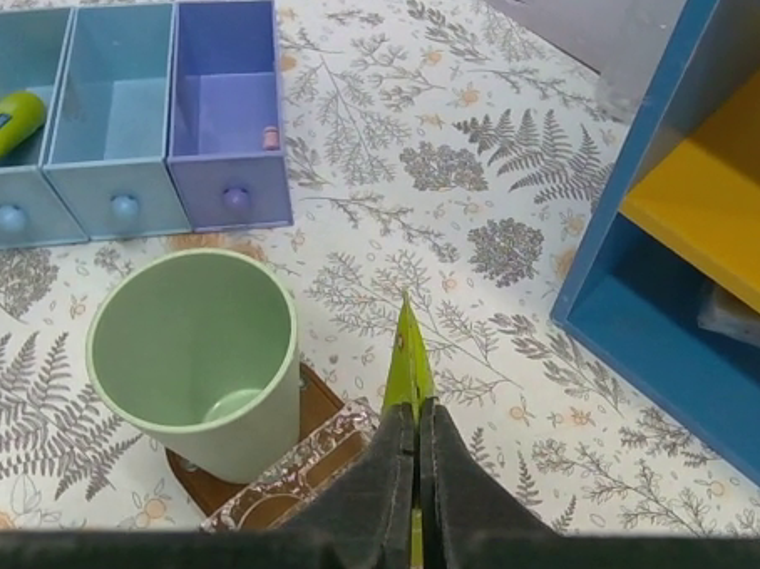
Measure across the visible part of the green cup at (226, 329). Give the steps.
Physical span ≈ 8.7 cm
Endpoints: (157, 439), (266, 268)
Apparent span = √((266 − 157)² + (439 − 268)²) = 203 px
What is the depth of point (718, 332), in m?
0.421
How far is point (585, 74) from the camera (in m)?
0.591
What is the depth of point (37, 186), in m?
0.420
